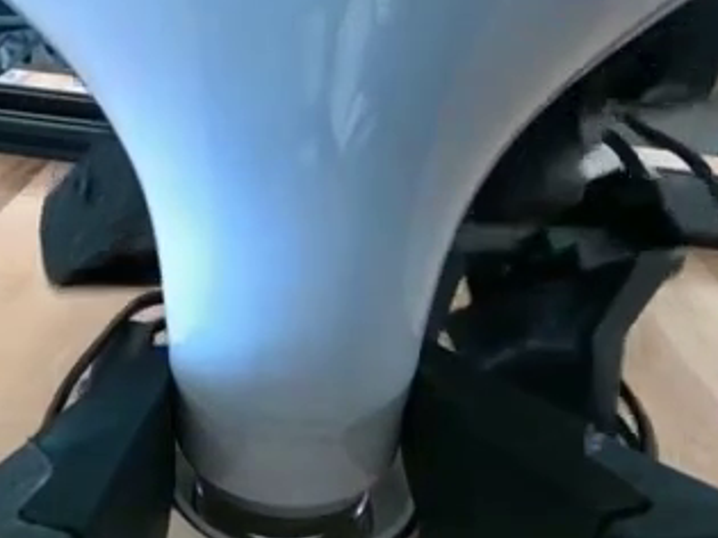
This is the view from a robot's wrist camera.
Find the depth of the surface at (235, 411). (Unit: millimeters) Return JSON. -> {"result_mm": 87}
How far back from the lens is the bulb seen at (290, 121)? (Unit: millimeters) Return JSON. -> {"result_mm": 65}
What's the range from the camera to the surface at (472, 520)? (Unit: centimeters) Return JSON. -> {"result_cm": 8.6}
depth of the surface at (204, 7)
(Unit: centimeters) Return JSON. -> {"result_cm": 5.8}
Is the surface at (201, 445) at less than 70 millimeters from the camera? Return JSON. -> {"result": false}
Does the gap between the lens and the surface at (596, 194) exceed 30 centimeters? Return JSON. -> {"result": false}
